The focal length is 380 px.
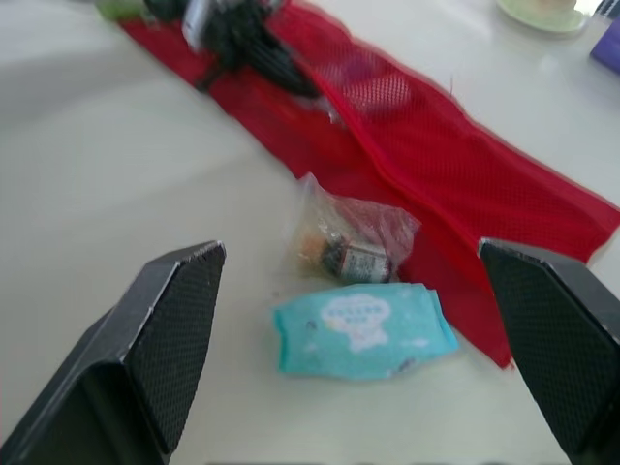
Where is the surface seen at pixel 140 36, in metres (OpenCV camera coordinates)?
(-0.172, -0.200, 0.379)

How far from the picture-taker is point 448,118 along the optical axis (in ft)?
1.135

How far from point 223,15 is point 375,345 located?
0.286m

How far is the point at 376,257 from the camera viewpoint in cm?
25.0

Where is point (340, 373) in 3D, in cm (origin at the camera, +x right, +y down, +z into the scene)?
(1.7, 7.8, 21.1)

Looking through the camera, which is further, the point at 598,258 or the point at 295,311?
the point at 598,258

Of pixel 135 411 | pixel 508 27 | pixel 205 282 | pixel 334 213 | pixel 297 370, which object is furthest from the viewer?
pixel 508 27

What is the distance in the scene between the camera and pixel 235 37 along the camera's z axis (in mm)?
313

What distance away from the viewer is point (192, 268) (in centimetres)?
7.9

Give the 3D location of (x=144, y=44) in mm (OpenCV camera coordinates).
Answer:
(-165, -189, 372)

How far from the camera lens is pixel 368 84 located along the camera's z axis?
350 millimetres

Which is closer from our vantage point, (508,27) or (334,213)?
(334,213)

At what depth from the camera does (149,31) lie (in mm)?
382

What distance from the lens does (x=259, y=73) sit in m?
0.335

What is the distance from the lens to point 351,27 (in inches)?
16.55

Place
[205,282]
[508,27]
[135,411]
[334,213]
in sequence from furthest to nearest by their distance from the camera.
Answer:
1. [508,27]
2. [334,213]
3. [205,282]
4. [135,411]

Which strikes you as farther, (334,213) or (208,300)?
(334,213)

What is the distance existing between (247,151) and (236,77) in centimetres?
8.4

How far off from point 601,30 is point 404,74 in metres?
0.335

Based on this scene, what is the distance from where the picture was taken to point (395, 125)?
0.335 metres

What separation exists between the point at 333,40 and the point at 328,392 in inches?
13.36

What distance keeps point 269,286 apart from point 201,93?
20.2 centimetres

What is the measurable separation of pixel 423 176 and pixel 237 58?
0.618 ft
